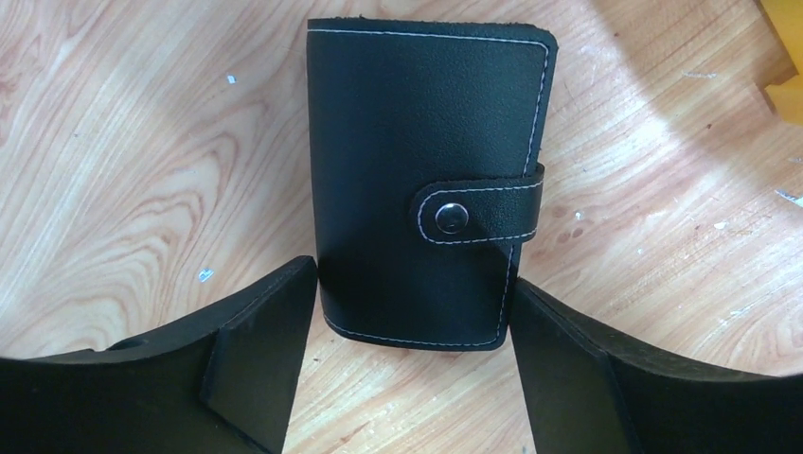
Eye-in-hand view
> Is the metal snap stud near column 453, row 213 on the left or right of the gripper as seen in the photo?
Right.
